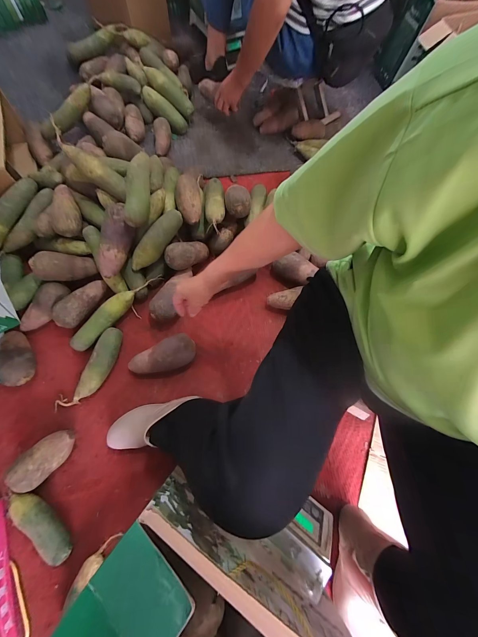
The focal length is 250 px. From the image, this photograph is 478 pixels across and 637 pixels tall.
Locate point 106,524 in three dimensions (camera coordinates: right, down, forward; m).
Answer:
(-0.296, 0.458, 0.527)

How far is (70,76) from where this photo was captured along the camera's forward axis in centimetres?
98.7

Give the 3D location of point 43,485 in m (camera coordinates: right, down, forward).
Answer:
(-0.452, 0.385, 0.545)

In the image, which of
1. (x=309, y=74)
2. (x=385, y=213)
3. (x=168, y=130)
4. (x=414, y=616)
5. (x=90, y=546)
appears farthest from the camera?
(x=168, y=130)

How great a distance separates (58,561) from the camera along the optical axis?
48.7 centimetres

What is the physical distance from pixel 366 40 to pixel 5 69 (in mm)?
1412

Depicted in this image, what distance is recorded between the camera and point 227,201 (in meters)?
0.702

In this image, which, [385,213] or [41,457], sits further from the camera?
[41,457]

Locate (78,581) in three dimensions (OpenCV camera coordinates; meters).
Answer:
(-0.317, 0.518, 0.465)

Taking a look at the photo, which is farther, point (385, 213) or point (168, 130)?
point (168, 130)

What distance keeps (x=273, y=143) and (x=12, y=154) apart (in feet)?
3.129

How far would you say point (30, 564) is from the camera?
0.514 metres

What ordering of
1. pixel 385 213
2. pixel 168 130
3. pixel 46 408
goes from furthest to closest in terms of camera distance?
pixel 168 130 → pixel 46 408 → pixel 385 213

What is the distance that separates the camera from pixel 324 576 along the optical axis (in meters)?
0.464

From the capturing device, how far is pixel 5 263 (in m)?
0.690

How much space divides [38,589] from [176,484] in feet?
1.499

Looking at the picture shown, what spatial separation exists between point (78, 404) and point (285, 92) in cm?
129.6

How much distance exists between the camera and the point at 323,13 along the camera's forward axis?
26.09 inches

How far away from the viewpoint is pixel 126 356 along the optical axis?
2.223 feet

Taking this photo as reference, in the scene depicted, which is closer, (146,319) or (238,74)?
(146,319)

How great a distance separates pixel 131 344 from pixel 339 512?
2.167ft

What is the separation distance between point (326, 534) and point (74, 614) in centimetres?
49.1

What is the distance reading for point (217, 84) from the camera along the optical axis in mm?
901
